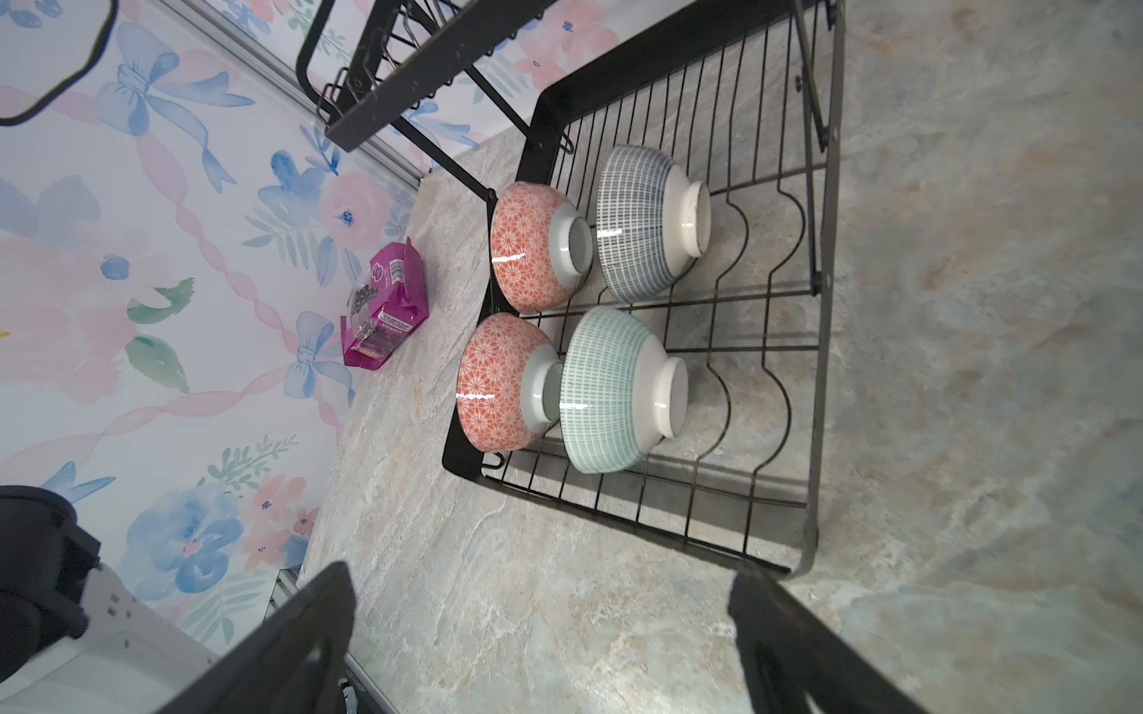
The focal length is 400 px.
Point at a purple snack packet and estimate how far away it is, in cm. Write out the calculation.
Position in the image: (387, 301)
Edges: (352, 366), (419, 255)
Apparent span = √((419 − 352)² + (366 − 255)²) = 130 px
Actual span ≈ 19.7 cm
Distance from the camera = focal length × actual span ÷ apparent span = 400 × 19.7 ÷ 130 = 60.6 cm
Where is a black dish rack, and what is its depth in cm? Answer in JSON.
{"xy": [708, 65], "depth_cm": 40.2}
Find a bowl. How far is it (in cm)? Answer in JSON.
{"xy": [621, 385], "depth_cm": 24.5}
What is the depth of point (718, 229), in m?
0.34
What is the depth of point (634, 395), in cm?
24.6
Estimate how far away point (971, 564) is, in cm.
20.1
